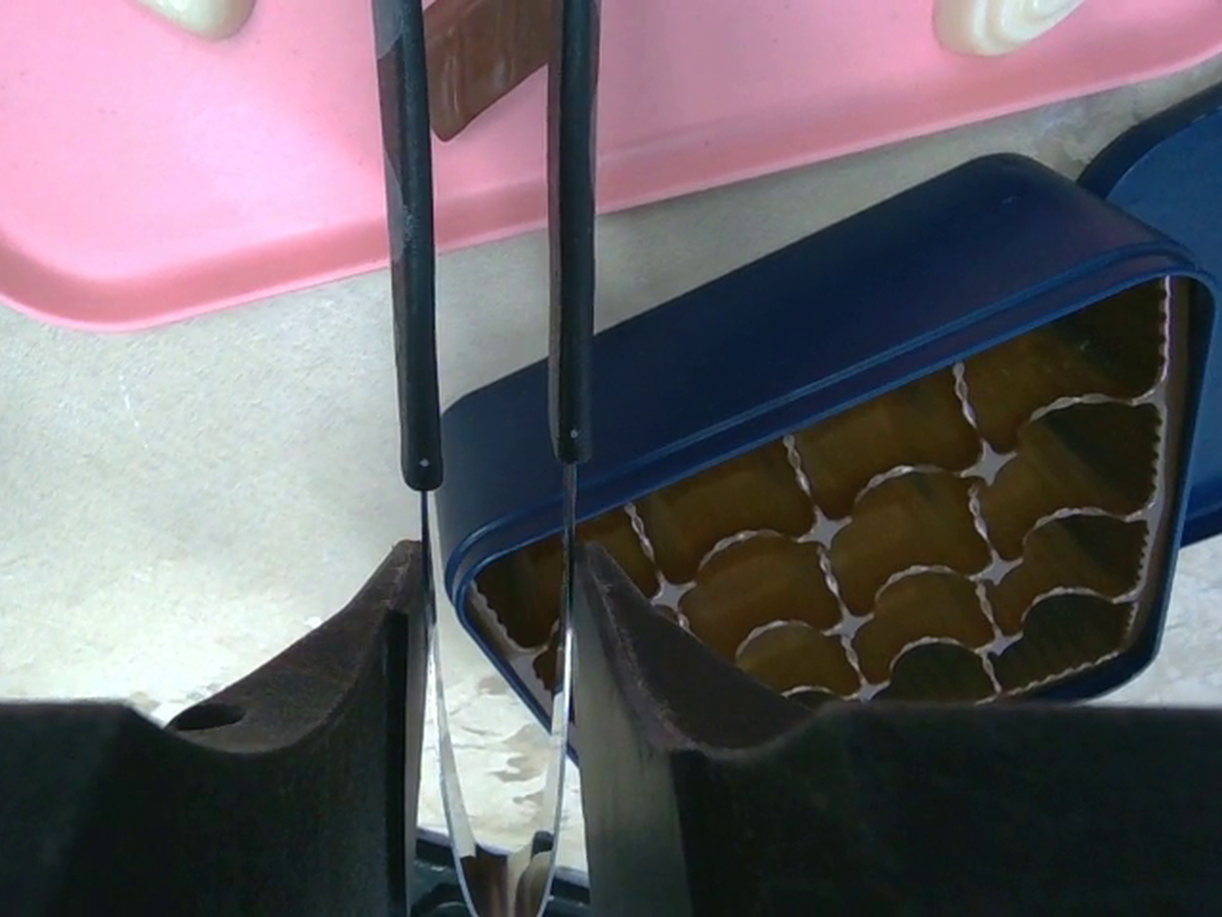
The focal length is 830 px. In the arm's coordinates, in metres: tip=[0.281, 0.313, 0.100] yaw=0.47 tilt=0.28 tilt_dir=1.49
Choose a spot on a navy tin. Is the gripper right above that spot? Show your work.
Navy tin: pixel (835, 329)
Where the gripper would land: (454, 326)
Offset right in the image ≈ 0.083 m
Offset up in the image ≈ 0.014 m
Image right, in the arm's axes = (cos(yaw), sin(yaw)) = (cos(0.47), sin(0.47)) = (0.892, 0.453)
Image up, in the arm's axes = (-sin(yaw), cos(yaw)) = (-0.453, 0.892)
Move = offset right · image right + offset up · image up = 0.083 · (0.892, 0.453) + 0.014 · (-0.453, 0.892) = (0.068, 0.050) m
Target = tip + move = (0.281, 0.313) + (0.068, 0.050) = (0.349, 0.363) m
Distance to move = √(0.068² + 0.050²) = 0.084 m
Lined up (within 0.02 m)? 0.084 ≥ 0.02, so no
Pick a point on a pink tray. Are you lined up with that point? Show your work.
Pink tray: pixel (126, 163)
Where the gripper would land: (454, 326)
Offset right in the image ≈ -0.070 m
Offset up in the image ≈ 0.048 m
Image right, in the arm's axes = (cos(yaw), sin(yaw)) = (cos(0.47), sin(0.47)) = (0.892, 0.453)
Image up, in the arm's axes = (-sin(yaw), cos(yaw)) = (-0.453, 0.892)
Move = offset right · image right + offset up · image up = -0.070 · (0.892, 0.453) + 0.048 · (-0.453, 0.892) = (-0.084, 0.011) m
Target = tip + move = (0.281, 0.313) + (-0.084, 0.011) = (0.197, 0.324) m
Distance to move = √((-0.084)² + 0.011²) = 0.085 m
Lined up (within 0.02 m)? 0.085 ≥ 0.02, so no
